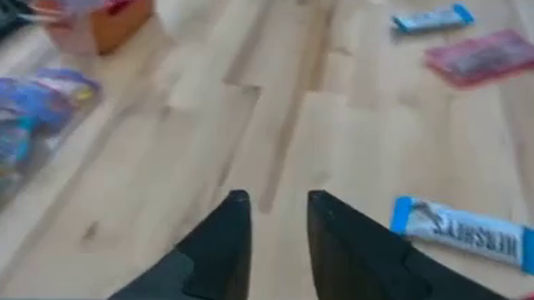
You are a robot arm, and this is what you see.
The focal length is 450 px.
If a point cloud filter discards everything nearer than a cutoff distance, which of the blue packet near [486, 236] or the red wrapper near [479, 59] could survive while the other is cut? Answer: The red wrapper
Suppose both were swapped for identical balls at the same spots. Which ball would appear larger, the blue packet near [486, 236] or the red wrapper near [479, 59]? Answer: The blue packet
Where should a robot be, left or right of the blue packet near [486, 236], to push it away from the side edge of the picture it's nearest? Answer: Right
